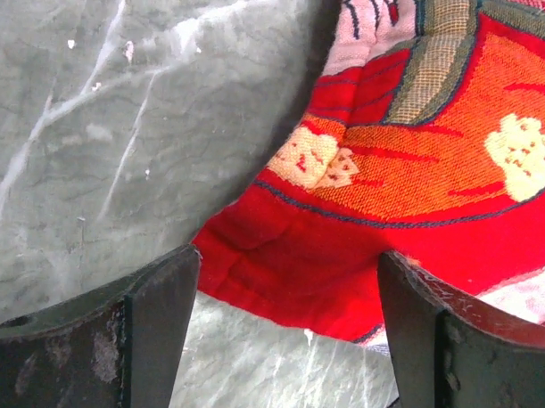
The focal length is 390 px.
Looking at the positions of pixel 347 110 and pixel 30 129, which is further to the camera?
pixel 347 110

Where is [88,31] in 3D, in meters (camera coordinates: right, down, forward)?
(-0.061, -0.058, 0.134)

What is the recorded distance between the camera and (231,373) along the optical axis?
200mm

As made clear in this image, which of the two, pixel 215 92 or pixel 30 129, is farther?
pixel 215 92

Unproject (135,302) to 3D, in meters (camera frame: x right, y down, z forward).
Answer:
(-0.033, 0.024, 0.096)

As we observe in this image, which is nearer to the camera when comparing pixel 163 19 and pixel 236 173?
pixel 163 19

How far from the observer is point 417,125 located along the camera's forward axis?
138 millimetres

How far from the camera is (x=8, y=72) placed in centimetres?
11.9

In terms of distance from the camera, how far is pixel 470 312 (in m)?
0.08

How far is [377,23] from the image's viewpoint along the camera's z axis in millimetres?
186

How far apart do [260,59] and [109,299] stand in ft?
0.47

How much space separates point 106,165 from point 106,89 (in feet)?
0.09

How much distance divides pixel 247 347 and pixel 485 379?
163mm

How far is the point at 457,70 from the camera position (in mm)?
148

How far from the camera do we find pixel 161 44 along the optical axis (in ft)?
0.51

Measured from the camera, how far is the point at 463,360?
69mm

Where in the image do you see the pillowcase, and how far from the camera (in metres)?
(318, 268), 0.141 metres

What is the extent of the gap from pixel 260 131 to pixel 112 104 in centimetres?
7.7
